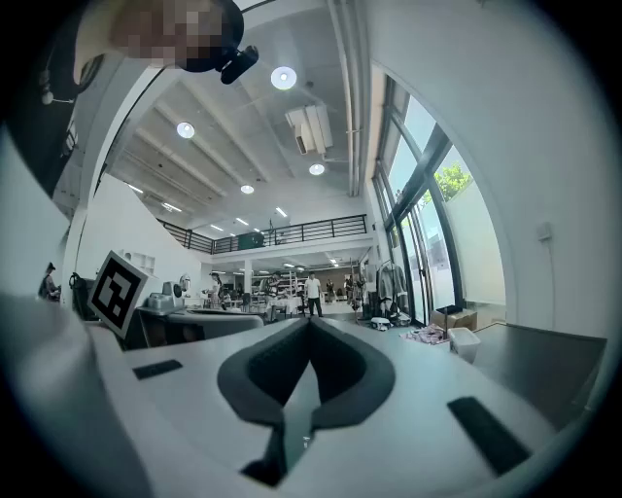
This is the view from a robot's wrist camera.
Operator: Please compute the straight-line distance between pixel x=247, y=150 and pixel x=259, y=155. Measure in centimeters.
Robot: 50.4 centimeters.
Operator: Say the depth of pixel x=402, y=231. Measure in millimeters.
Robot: 3020 millimeters.
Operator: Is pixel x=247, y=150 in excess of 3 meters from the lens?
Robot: Yes.
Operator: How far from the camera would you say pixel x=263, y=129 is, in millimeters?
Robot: 3722 millimeters.
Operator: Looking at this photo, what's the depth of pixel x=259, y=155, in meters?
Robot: 4.658 meters.
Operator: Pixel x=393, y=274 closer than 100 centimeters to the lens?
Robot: No.
